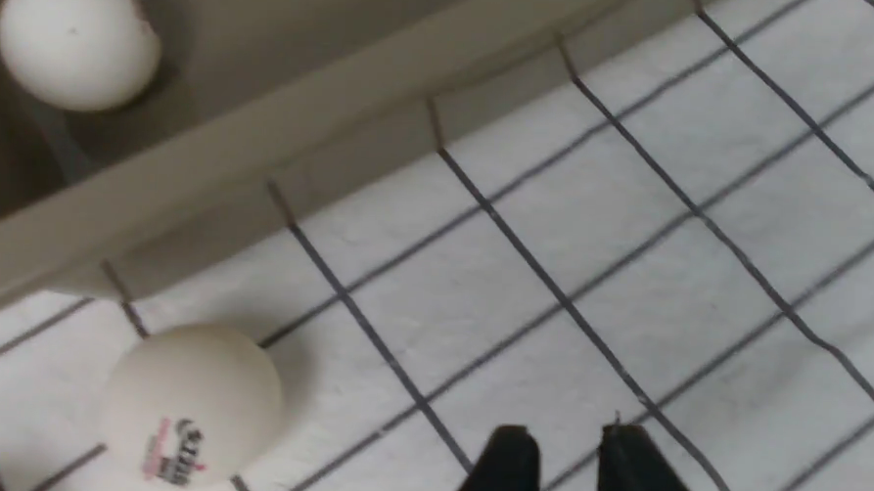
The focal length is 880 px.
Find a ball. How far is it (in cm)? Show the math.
Position in the image: (76, 38)
Opposite edges: (11, 73), (141, 7)
Size in the image = sqrt((141 - 11)^2 + (73 - 7)^2) = 146 px
Actual size ≈ 3.7 cm
Distance from the camera = focal length * actual size / size in the image = 880 * 3.7 / 146 = 22.3 cm
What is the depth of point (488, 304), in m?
0.246
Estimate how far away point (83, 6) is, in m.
0.230
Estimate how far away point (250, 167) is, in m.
0.160
